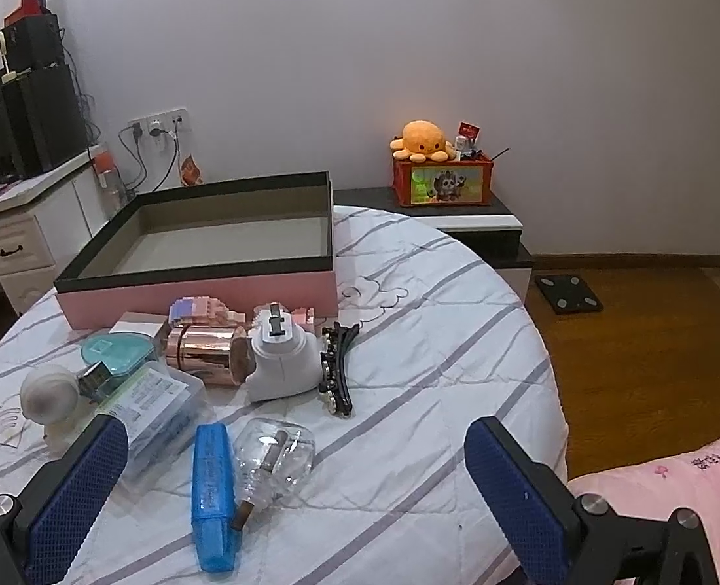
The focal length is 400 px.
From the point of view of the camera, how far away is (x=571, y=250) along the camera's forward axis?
1.727 metres

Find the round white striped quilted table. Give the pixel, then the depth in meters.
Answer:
[431, 381], 0.286 meters

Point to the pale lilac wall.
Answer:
[431,21]

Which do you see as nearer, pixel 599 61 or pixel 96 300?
pixel 96 300

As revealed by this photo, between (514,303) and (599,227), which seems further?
(599,227)

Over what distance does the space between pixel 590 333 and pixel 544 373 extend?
52.46 inches

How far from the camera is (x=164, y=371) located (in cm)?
25.8

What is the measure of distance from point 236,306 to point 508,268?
44.22 inches

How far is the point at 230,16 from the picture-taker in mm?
1103

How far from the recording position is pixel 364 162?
4.777ft

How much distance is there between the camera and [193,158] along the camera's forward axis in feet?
4.498

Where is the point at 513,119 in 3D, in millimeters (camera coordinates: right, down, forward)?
(618, -664, 1393)

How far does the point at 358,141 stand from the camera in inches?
55.45

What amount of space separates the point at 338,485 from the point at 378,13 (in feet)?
4.673

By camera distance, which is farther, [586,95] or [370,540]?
[586,95]

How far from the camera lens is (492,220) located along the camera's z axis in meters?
1.250

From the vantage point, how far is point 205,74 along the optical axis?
3.967ft

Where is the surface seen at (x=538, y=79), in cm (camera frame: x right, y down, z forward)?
(72.4, -81.4, 130.4)

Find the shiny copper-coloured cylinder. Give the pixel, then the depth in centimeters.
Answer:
(205, 351), 27.0 centimeters

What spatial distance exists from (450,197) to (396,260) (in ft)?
3.228
